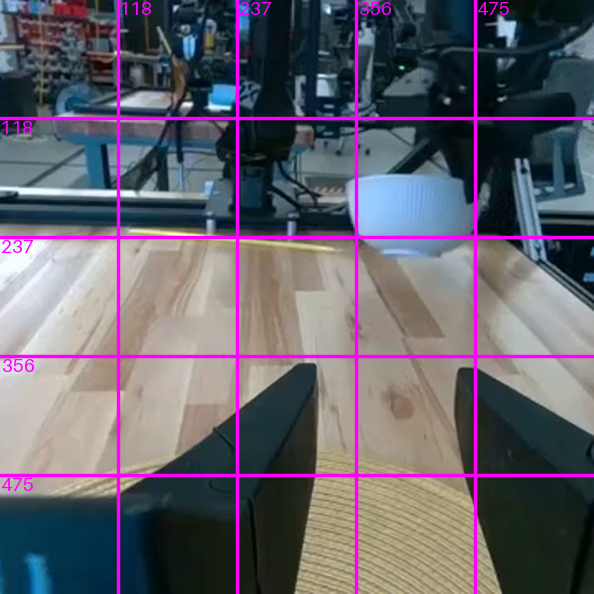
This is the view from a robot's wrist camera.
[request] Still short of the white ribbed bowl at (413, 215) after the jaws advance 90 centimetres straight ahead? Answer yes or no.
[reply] no
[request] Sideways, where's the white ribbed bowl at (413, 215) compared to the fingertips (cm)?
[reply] right 5.1 centimetres
